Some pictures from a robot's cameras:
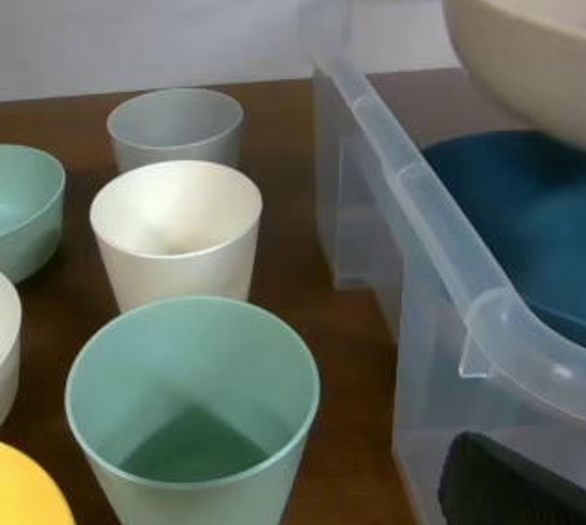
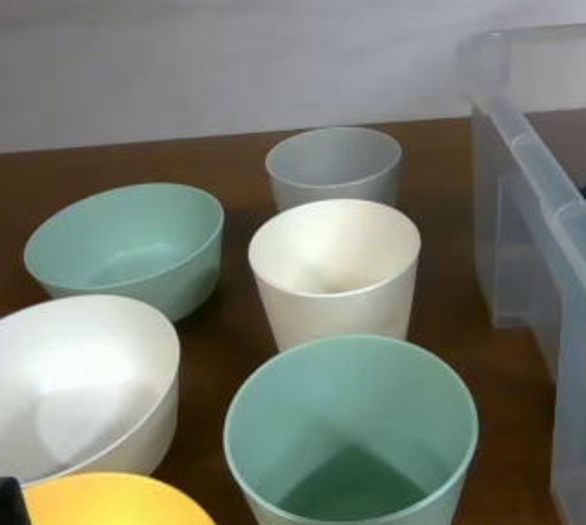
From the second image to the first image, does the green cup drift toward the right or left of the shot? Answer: left
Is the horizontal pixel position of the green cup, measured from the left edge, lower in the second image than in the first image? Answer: no
